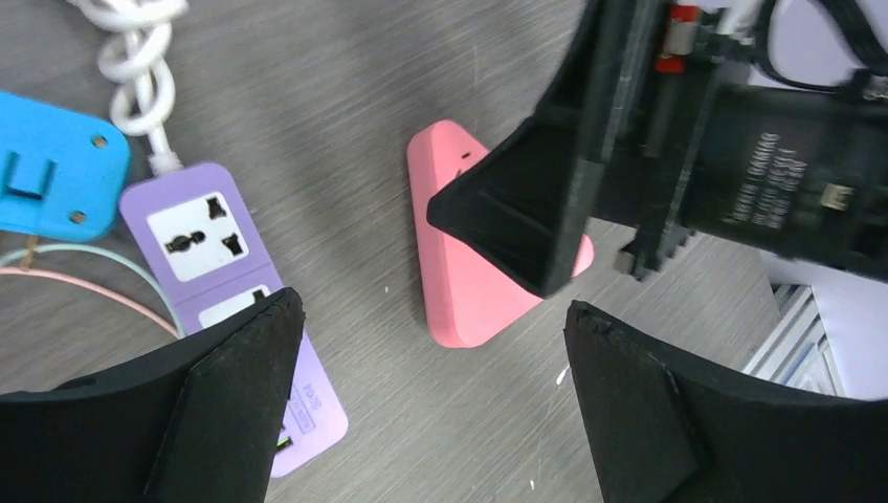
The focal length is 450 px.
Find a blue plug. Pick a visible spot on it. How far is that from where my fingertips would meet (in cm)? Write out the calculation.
Where the fingertips would meet: at (434, 308), depth ≈ 14.9 cm
Blue plug: at (63, 147), depth ≈ 19.8 cm
Forward = object depth − fingertip depth = 19.8 − 14.9 = 4.9 cm
Right of the fingertips ≈ -16.5 cm
Down from the fingertips ≈ -6.5 cm
Straight-line distance = √(forward² + right² + down²) = √(4.9² + (-16.5)² + (-6.5)²) = 18.4 cm
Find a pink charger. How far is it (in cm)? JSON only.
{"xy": [475, 301], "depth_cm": 26.3}
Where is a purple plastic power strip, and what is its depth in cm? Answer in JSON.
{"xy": [315, 421], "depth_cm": 23.8}
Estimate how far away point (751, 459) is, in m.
0.061
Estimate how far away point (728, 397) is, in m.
0.068
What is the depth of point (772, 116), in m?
0.146
